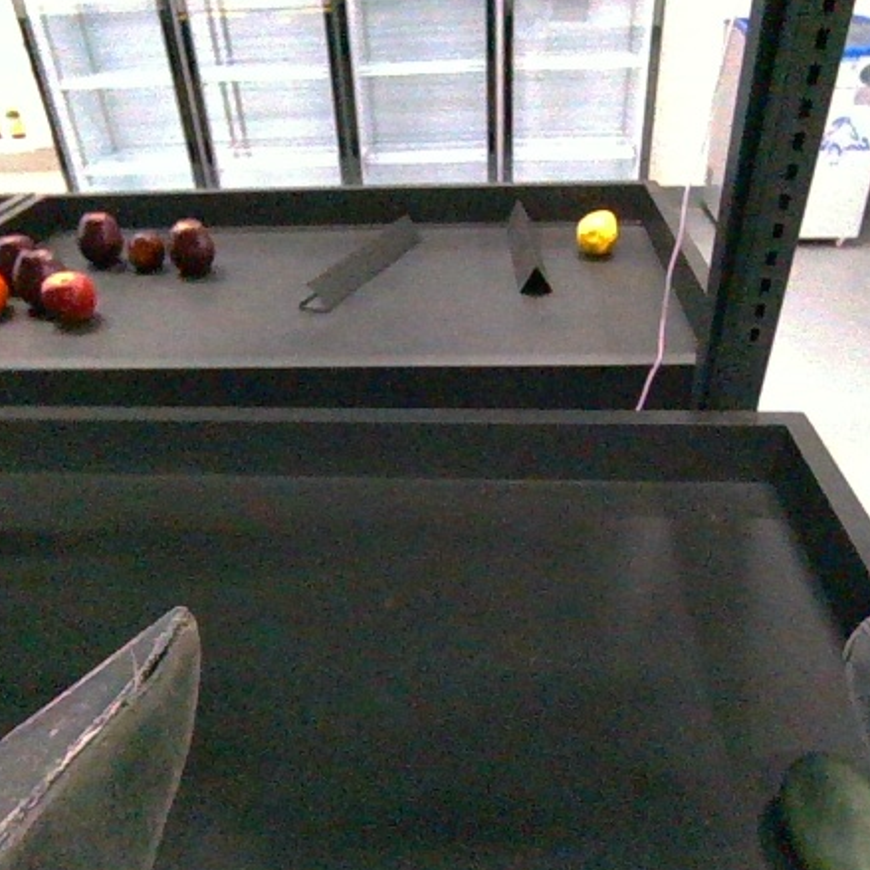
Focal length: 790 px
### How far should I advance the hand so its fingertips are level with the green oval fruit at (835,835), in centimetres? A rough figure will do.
Approx. 20 cm.

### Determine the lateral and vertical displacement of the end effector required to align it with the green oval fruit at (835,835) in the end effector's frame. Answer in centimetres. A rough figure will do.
In gripper coordinates, pointing the fingers straight at the green oval fruit at (835,835) calls for a shift of 20 cm right and 33 cm down.

